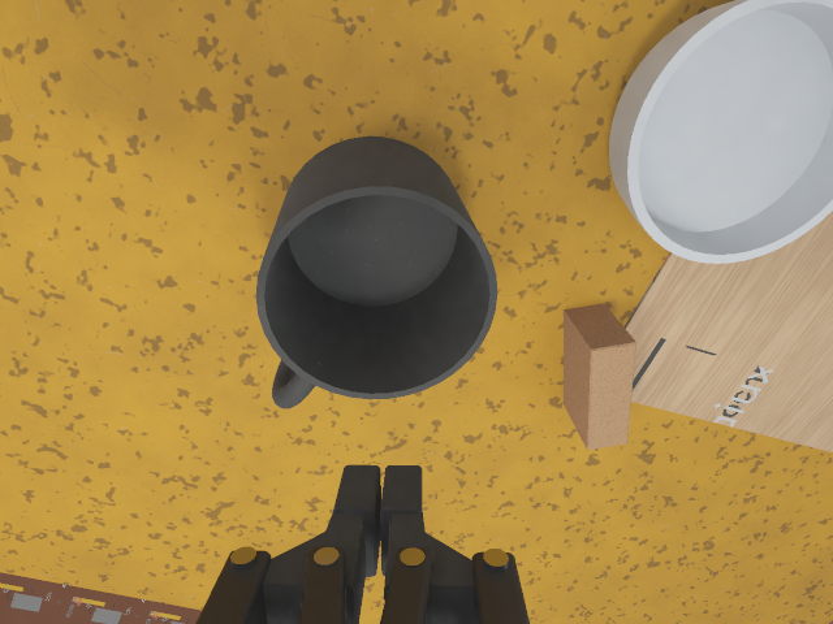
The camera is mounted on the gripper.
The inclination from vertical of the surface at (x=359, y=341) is 0 degrees.
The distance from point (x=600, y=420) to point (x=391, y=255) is 14.3 cm.
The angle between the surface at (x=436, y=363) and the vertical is 0 degrees.
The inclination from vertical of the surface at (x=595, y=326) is 0 degrees.
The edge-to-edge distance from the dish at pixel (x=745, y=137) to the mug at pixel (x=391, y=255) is 7.1 cm.
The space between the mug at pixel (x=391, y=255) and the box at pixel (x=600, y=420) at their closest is 7.2 cm.
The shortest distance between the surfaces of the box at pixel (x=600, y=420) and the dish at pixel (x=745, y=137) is 4.5 cm.
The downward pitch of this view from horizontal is 60 degrees.
